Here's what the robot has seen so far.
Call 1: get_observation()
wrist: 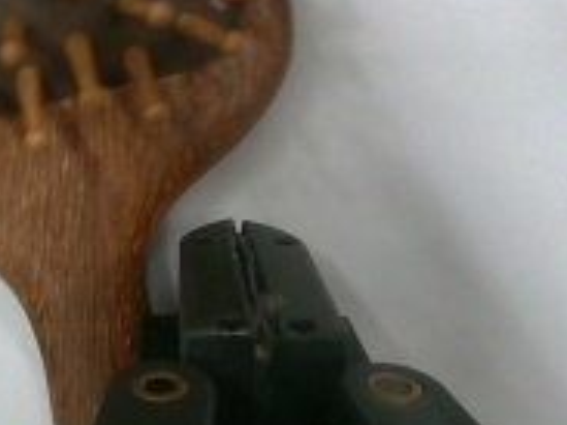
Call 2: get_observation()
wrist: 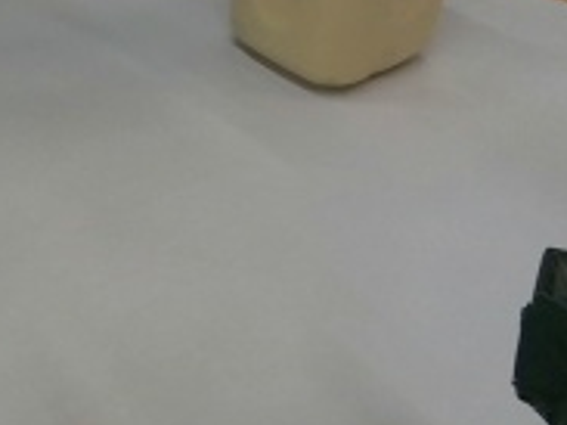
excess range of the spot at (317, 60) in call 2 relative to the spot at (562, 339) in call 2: 225 millimeters
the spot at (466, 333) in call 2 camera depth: 226 millimeters
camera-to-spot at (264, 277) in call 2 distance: 233 millimeters
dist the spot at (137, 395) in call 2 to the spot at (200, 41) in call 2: 217 millimeters
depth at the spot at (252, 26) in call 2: 331 millimeters
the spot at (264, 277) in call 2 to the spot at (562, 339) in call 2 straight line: 150 millimeters
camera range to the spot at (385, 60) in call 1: 121 millimeters
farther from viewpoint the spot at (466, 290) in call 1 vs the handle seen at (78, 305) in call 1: the spot at (466, 290) in call 1
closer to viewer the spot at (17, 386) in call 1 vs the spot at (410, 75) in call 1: the spot at (17, 386) in call 1
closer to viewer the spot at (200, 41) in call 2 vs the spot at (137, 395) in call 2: the spot at (137, 395) in call 2
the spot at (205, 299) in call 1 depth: 78 millimeters
